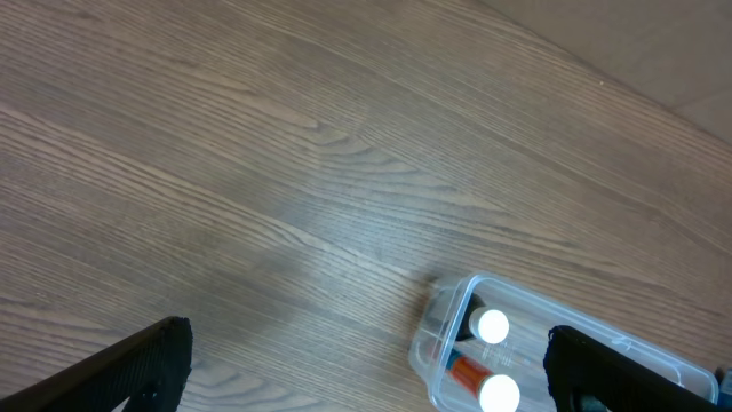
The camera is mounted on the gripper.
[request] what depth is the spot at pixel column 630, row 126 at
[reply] 0.539 m
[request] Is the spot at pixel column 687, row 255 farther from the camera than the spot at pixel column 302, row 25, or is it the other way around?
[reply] the spot at pixel column 687, row 255
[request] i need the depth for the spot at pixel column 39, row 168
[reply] 0.361 m
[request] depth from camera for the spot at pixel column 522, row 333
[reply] 0.462 m
